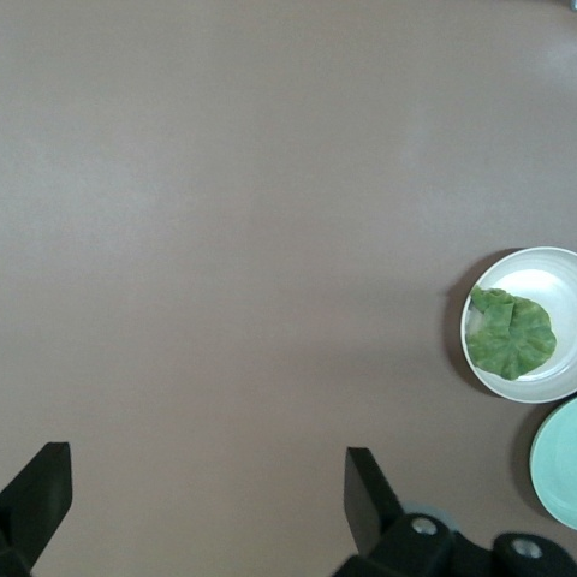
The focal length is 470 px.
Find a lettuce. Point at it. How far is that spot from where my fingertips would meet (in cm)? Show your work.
Where the fingertips would meet: at (208, 469), depth ≈ 16.4 cm
Lettuce: at (511, 333), depth ≈ 58.4 cm
Forward = object depth - fingertip depth = 58.4 - 16.4 = 42.0 cm
Right of the fingertips ≈ 35.5 cm
Down from the fingertips ≈ -1.2 cm
Total distance = √(forward² + right² + down²) = √(42.0² + 35.5² + (-1.2)²) = 55.0 cm
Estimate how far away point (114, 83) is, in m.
0.57
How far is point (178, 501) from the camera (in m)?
0.63
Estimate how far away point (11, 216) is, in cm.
58.4
